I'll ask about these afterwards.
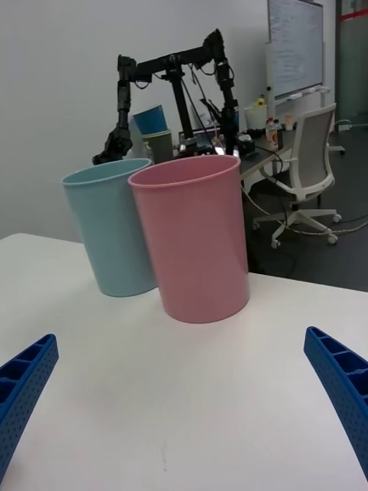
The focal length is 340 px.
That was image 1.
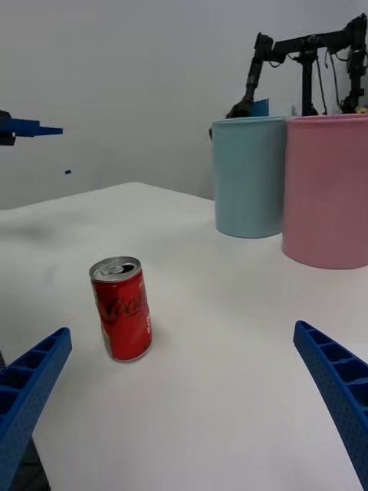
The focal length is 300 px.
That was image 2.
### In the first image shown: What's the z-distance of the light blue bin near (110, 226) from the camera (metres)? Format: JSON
{"answer_m": 0.56}

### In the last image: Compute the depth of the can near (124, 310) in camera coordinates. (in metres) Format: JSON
{"answer_m": 0.29}

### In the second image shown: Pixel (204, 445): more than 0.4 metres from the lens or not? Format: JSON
{"answer": false}

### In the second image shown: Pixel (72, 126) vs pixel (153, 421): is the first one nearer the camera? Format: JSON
{"answer": false}

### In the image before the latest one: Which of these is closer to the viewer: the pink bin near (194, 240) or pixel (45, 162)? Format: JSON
{"answer": "pink bin near (194, 240)"}

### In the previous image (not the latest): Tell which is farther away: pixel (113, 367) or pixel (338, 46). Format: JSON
{"answer": "pixel (338, 46)"}

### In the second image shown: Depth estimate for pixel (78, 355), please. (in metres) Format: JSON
{"answer_m": 0.33}

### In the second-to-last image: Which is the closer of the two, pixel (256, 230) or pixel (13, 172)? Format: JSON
{"answer": "pixel (13, 172)"}

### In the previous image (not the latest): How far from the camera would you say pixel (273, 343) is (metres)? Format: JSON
{"answer_m": 0.44}

